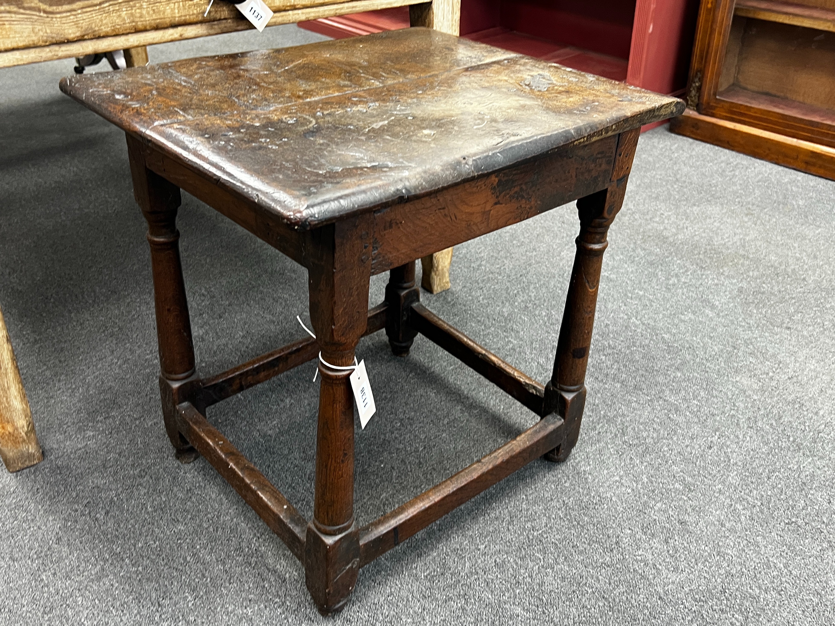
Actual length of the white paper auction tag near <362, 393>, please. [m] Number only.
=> 0.07
